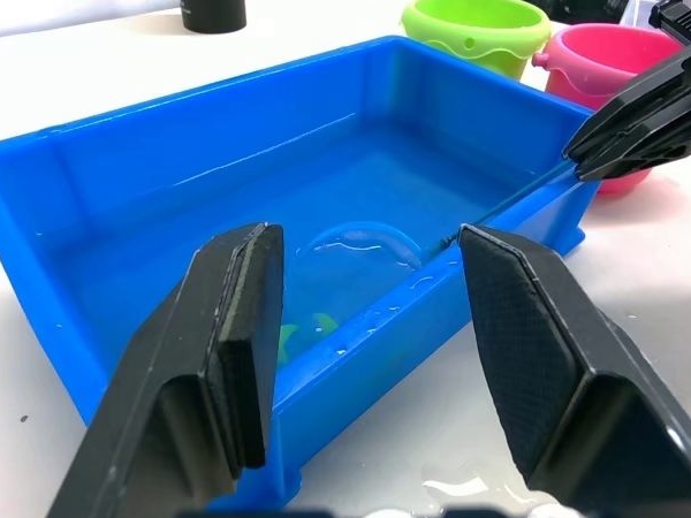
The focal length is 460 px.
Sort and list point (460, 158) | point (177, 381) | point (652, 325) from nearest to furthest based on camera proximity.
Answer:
point (177, 381) < point (652, 325) < point (460, 158)

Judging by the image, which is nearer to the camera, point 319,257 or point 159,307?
point 159,307

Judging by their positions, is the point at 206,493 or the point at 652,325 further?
the point at 652,325

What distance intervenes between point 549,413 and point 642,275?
0.859 feet

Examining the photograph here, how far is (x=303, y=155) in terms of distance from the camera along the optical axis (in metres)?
0.32

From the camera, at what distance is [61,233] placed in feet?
0.77

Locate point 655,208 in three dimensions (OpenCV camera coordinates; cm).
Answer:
(23.2, -3.8, 32.3)

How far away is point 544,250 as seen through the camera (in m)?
0.07

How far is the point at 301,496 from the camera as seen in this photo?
0.561ft

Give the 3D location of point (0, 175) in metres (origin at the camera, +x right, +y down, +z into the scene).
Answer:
(-0.164, -0.040, 0.203)

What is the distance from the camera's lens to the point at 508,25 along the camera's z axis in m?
0.39

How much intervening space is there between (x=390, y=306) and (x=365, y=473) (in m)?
0.08

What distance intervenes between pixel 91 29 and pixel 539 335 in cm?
68.7

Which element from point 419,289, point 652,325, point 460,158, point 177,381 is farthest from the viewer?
point 460,158

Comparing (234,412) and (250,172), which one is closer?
(234,412)

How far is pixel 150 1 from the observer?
0.62m

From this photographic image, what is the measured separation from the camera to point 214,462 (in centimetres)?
6.2

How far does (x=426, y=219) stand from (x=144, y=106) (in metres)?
0.18

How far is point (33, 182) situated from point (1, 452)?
0.13m

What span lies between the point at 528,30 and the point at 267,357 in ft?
1.21

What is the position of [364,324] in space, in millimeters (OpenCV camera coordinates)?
(6, 21, 145)

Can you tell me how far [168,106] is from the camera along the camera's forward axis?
0.24 metres

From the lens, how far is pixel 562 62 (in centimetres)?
30.1
